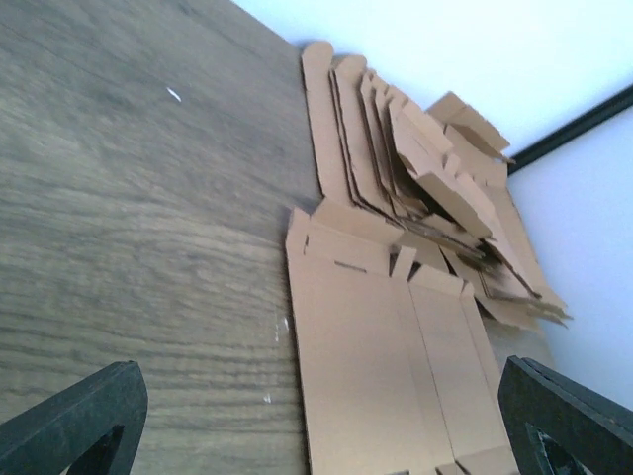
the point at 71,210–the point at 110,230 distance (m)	0.025
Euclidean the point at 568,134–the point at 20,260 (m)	0.974
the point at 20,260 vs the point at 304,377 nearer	point at 20,260
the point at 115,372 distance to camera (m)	0.084
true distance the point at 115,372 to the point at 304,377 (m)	0.241
